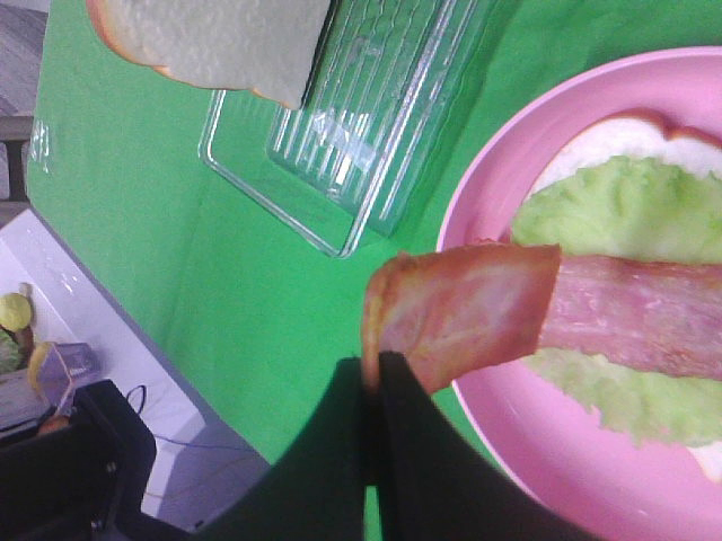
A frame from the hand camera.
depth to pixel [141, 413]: 37.5 inches
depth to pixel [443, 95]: 11.9 inches
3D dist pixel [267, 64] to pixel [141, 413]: 31.3 inches
